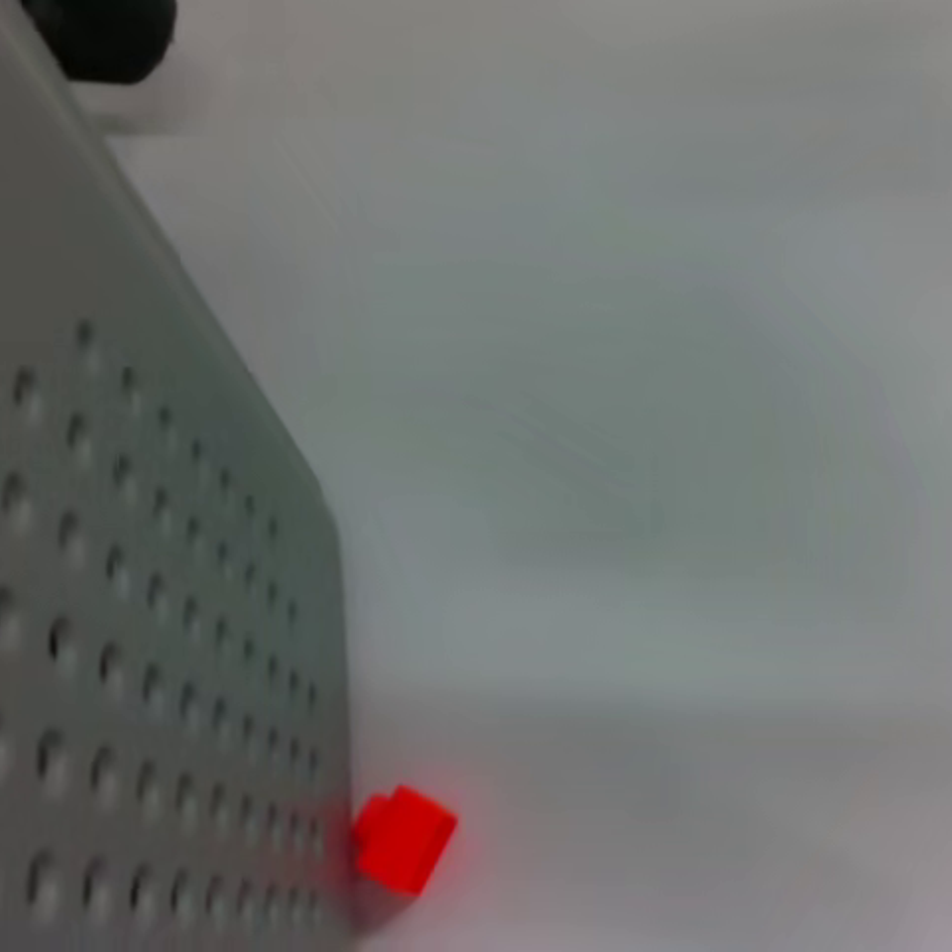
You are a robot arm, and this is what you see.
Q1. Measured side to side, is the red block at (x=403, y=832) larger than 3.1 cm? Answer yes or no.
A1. no

